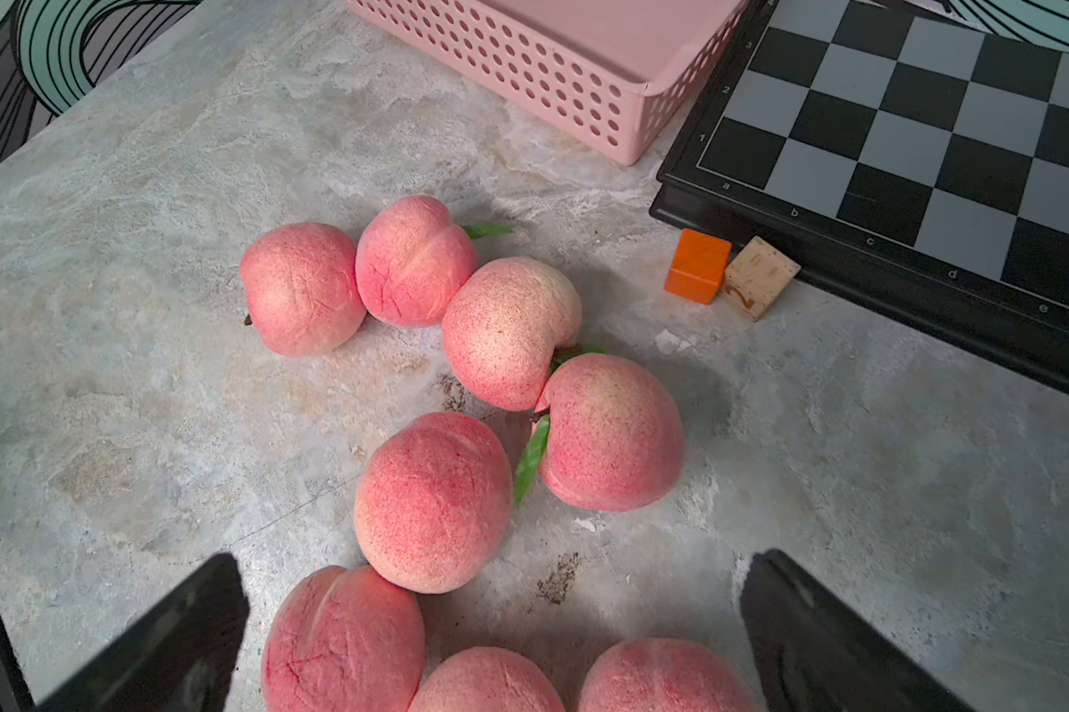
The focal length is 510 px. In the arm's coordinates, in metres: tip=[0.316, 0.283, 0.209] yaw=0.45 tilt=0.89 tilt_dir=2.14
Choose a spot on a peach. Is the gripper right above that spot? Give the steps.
Peach: pixel (343, 660)
Spot straight below the gripper: (543, 551)
Error right in the picture ~ -0.082 m
Error up in the picture ~ -0.038 m
Picture right, in the arm's axes = (cos(yaw), sin(yaw)) = (cos(0.45), sin(0.45)) = (0.900, 0.435)
Picture up, in the arm's axes = (-sin(yaw), cos(yaw)) = (-0.435, 0.900)
Move = error right * picture right + error up * picture up = -0.082 * (0.900, 0.435) + (-0.038) * (-0.435, 0.900) = (-0.057, -0.070) m
New position = tip + move = (0.316, 0.283) + (-0.057, -0.070) = (0.259, 0.213) m
Length of the move = sqrt((-0.057)**2 + (-0.070)**2) = 0.090 m
Lined up (within 0.02 m)? 0.090 >= 0.02, so no
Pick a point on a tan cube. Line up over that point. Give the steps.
Tan cube: pixel (761, 270)
Spot straight below the gripper: (543, 551)
Error right in the picture ~ 0.131 m
Error up in the picture ~ 0.138 m
Picture right, in the arm's axes = (cos(yaw), sin(yaw)) = (cos(0.45), sin(0.45)) = (0.900, 0.435)
Picture up, in the arm's axes = (-sin(yaw), cos(yaw)) = (-0.435, 0.900)
Move = error right * picture right + error up * picture up = 0.131 * (0.900, 0.435) + 0.138 * (-0.435, 0.900) = (0.058, 0.181) m
New position = tip + move = (0.316, 0.283) + (0.058, 0.181) = (0.374, 0.464) m
Length of the move = sqrt(0.058**2 + 0.181**2) = 0.190 m
Lined up before moving (within 0.02 m)? 0.190 >= 0.02, so no
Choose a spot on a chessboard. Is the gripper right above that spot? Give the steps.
Chessboard: pixel (968, 172)
Spot straight below the gripper: (543, 551)
Error right in the picture ~ 0.246 m
Error up in the picture ~ 0.182 m
Picture right, in the arm's axes = (cos(yaw), sin(yaw)) = (cos(0.45), sin(0.45)) = (0.900, 0.435)
Picture up, in the arm's axes = (-sin(yaw), cos(yaw)) = (-0.435, 0.900)
Move = error right * picture right + error up * picture up = 0.246 * (0.900, 0.435) + 0.182 * (-0.435, 0.900) = (0.142, 0.271) m
New position = tip + move = (0.316, 0.283) + (0.142, 0.271) = (0.458, 0.554) m
Length of the move = sqrt(0.142**2 + 0.271**2) = 0.306 m
Lined up (within 0.02 m)? 0.306 >= 0.02, so no
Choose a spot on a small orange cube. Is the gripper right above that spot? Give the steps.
Small orange cube: pixel (701, 258)
Spot straight below the gripper: (543, 551)
Error right in the picture ~ 0.099 m
Error up in the picture ~ 0.148 m
Picture right, in the arm's axes = (cos(yaw), sin(yaw)) = (cos(0.45), sin(0.45)) = (0.900, 0.435)
Picture up, in the arm's axes = (-sin(yaw), cos(yaw)) = (-0.435, 0.900)
Move = error right * picture right + error up * picture up = 0.099 * (0.900, 0.435) + 0.148 * (-0.435, 0.900) = (0.025, 0.176) m
New position = tip + move = (0.316, 0.283) + (0.025, 0.176) = (0.341, 0.459) m
Length of the move = sqrt(0.025**2 + 0.176**2) = 0.178 m
Lined up (within 0.02 m)? 0.178 >= 0.02, so no
